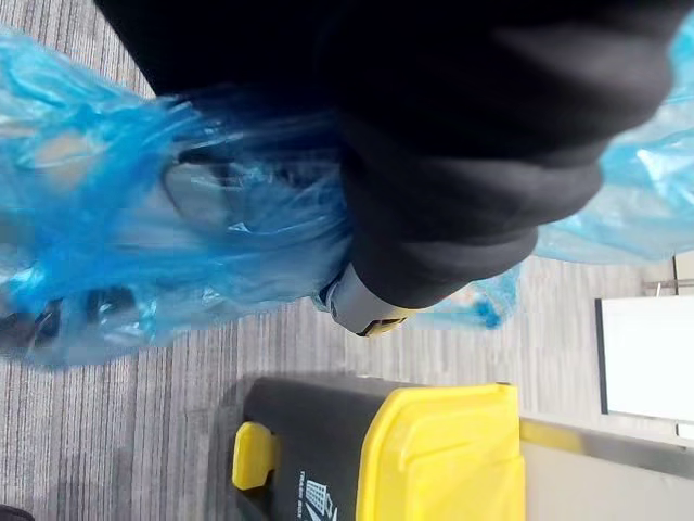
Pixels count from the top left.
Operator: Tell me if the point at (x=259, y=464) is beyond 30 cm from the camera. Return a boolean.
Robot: true
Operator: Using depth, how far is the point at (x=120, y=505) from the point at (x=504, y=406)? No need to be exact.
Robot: about 64 cm
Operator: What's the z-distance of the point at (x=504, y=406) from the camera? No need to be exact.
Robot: about 50 cm
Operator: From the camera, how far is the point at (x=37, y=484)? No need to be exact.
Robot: about 47 cm
